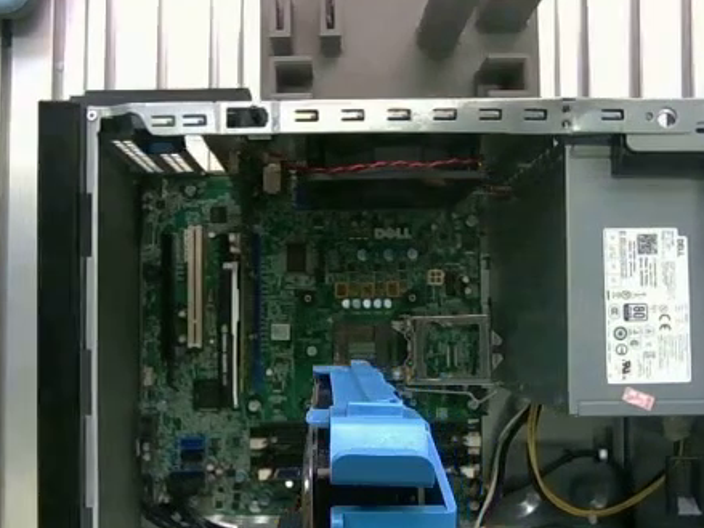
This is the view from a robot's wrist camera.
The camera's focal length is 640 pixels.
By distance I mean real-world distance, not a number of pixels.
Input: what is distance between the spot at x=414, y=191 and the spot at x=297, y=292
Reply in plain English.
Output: About 13.5 centimetres, straight-line.
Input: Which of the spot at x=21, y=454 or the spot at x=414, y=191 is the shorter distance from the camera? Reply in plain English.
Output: That's the spot at x=414, y=191.
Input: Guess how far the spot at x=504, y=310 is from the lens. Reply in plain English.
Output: That's 43.4 centimetres.
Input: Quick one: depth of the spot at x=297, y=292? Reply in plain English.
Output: About 45.5 centimetres from the camera.
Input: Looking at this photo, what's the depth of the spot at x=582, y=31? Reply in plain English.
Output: Depth: 50.1 centimetres.
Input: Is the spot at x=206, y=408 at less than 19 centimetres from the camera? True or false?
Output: False.
